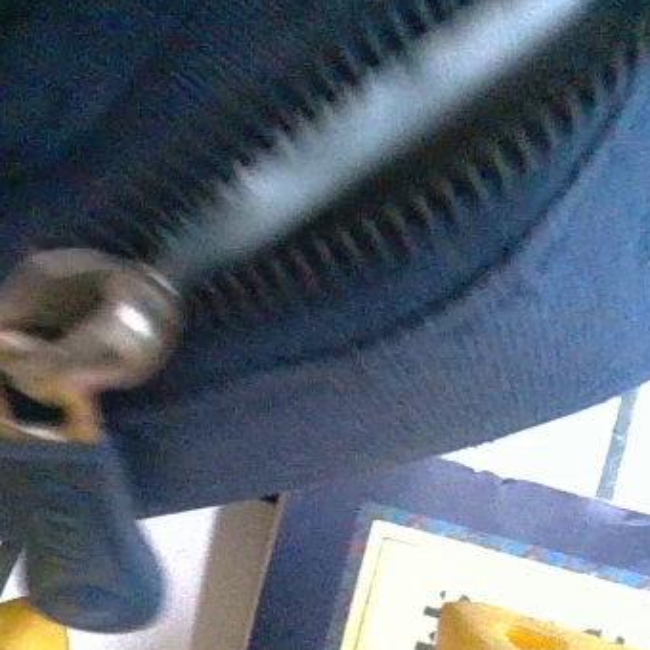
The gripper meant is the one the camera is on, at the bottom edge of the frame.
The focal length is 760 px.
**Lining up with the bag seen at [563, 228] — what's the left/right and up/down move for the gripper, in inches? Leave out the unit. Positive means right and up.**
(1, 2)

